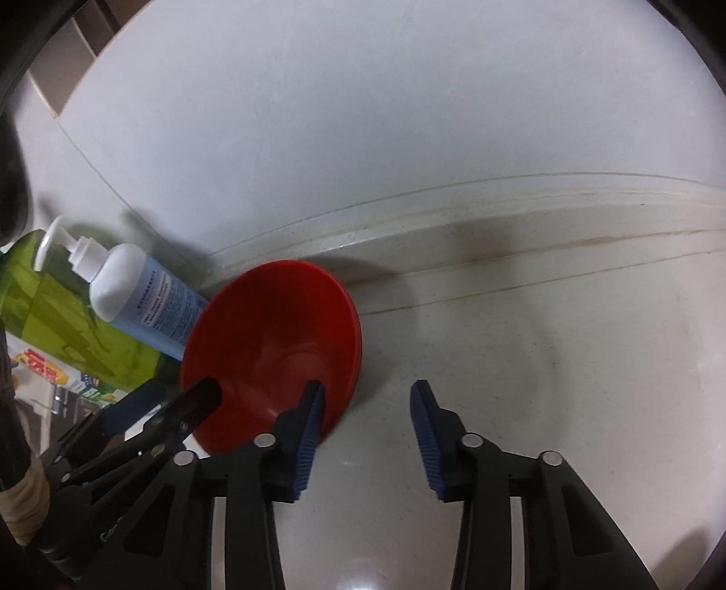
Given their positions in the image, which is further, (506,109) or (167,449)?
(506,109)

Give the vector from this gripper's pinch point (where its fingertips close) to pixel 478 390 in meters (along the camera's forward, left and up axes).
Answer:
(0.024, -0.065, -0.011)

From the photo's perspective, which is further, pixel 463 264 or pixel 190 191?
pixel 463 264

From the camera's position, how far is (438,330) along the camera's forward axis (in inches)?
7.07

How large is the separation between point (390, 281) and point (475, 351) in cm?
8.2

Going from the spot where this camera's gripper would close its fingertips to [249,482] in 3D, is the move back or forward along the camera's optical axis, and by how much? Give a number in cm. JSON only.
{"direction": "back", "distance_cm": 7.1}

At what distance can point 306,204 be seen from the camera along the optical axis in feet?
0.574

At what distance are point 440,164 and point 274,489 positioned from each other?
18.0cm

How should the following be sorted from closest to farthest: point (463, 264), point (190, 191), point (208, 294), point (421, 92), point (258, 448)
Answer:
1. point (258, 448)
2. point (421, 92)
3. point (190, 191)
4. point (463, 264)
5. point (208, 294)

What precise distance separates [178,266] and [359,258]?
0.540 ft

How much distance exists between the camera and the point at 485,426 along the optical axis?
0.464ft

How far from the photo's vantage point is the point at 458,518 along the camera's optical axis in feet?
0.388

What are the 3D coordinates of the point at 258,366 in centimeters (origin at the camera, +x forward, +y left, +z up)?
(18.5, 7.7, -3.9)

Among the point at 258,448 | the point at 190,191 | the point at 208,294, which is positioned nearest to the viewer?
the point at 258,448

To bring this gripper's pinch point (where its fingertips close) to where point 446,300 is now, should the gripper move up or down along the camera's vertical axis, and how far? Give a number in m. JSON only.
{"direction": "up", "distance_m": 0.044}

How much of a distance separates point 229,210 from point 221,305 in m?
0.067

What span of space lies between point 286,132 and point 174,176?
0.084 meters

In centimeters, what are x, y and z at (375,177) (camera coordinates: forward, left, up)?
(16.0, -0.6, 8.3)

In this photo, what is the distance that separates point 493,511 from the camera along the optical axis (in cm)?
4.9

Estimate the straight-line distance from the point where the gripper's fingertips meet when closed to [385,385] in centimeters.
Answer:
4.5

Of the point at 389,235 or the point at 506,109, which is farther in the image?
the point at 389,235

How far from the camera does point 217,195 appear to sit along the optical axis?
15.8cm

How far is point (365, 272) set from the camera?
0.213m

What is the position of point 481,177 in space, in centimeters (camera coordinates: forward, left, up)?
(15.8, -7.5, 8.8)

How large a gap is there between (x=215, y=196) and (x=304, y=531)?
0.748ft

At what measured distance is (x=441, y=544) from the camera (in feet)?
0.368

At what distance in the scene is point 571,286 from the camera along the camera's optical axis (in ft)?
0.537
